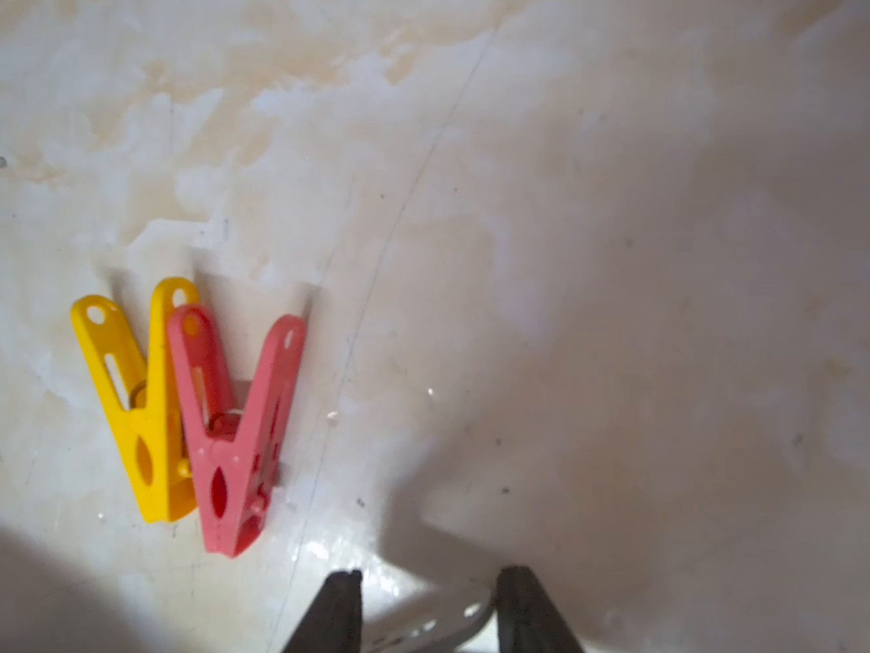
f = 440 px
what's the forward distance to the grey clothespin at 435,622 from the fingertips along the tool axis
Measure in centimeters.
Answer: 0.5 centimeters
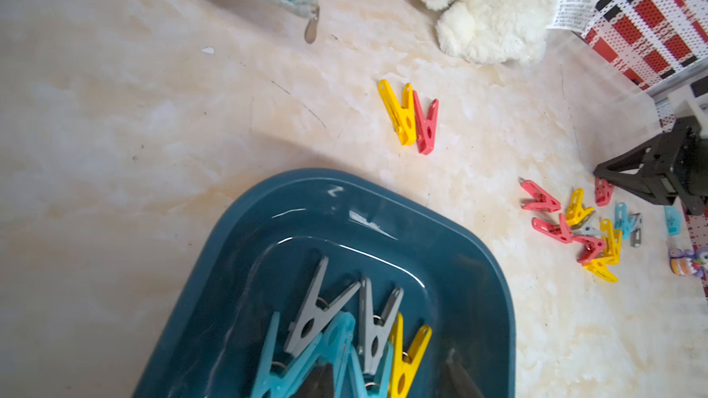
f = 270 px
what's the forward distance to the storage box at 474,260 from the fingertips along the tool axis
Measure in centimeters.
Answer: 7.7 centimeters
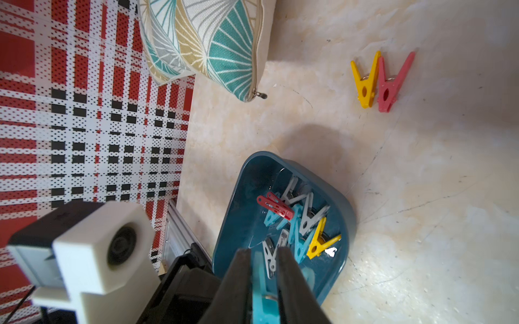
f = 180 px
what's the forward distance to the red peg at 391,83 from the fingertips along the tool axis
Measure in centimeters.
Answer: 13.5 centimeters
